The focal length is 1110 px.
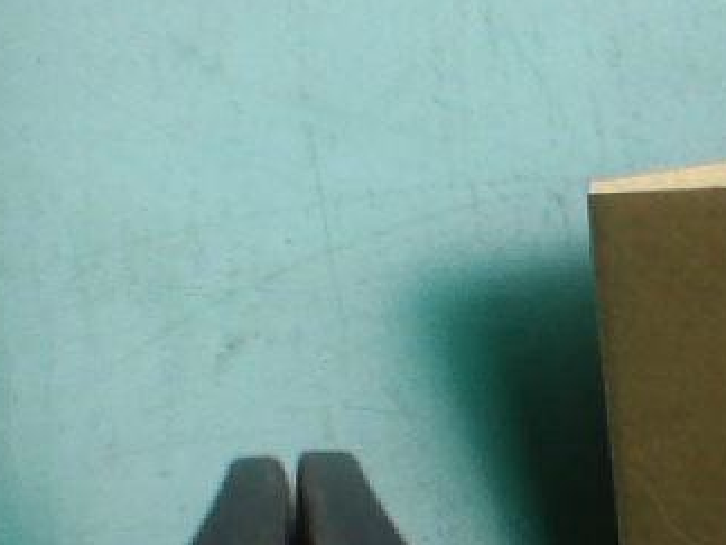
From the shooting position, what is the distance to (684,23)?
1.214 ft

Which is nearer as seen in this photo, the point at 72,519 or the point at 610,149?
the point at 72,519

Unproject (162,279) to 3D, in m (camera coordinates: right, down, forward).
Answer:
(-0.052, 0.002, 0.284)

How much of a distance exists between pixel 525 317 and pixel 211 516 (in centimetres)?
23.0

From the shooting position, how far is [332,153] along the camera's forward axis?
12.24 inches

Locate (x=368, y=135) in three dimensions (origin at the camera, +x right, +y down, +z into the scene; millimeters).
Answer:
(2, -39, 317)

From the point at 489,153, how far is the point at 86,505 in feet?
0.50

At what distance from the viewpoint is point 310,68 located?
315 millimetres

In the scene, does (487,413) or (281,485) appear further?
(487,413)

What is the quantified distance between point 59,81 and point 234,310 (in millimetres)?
76

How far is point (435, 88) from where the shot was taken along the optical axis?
32.9 centimetres

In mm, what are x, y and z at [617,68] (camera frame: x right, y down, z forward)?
(80, -64, 356)

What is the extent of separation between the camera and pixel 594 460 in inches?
12.59

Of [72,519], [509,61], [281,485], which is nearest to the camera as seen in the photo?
[281,485]

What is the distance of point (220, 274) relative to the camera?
29.0cm

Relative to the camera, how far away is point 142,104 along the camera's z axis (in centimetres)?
29.3

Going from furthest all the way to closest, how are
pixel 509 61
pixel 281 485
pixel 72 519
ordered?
pixel 509 61, pixel 72 519, pixel 281 485

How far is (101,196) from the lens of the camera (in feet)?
0.93

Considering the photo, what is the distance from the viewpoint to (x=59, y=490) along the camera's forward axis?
262 mm

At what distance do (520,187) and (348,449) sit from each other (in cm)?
9.7

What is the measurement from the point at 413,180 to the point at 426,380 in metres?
0.06

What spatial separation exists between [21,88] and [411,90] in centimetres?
11.2
